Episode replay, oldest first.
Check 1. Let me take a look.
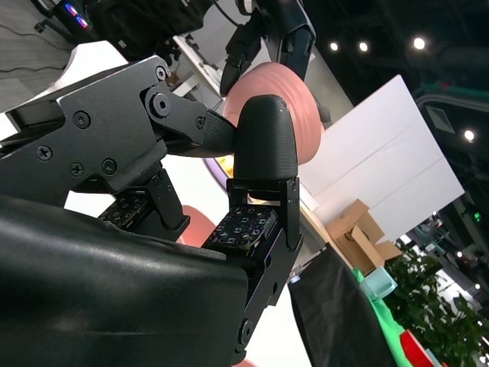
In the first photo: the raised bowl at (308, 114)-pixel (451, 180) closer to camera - The raised bowl at (308, 114).
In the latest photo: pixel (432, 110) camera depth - 4.45 m.
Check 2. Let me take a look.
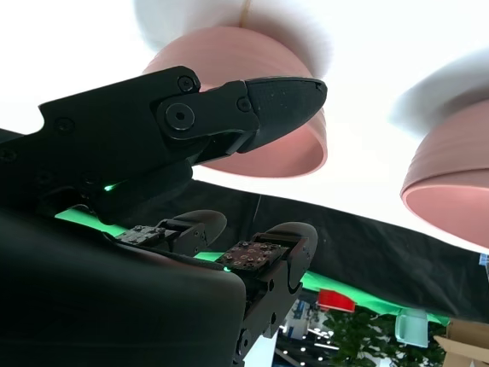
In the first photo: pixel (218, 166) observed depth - 0.79 m.
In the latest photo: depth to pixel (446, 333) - 1.83 m.
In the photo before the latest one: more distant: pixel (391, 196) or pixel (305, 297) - Pixel (391, 196).
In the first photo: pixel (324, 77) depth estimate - 4.99 m.
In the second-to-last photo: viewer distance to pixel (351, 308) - 0.91 m.
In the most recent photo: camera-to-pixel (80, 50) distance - 0.24 m.
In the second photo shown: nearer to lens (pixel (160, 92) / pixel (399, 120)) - Pixel (160, 92).
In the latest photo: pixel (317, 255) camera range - 0.81 m.
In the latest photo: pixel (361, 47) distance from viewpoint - 0.19 m.
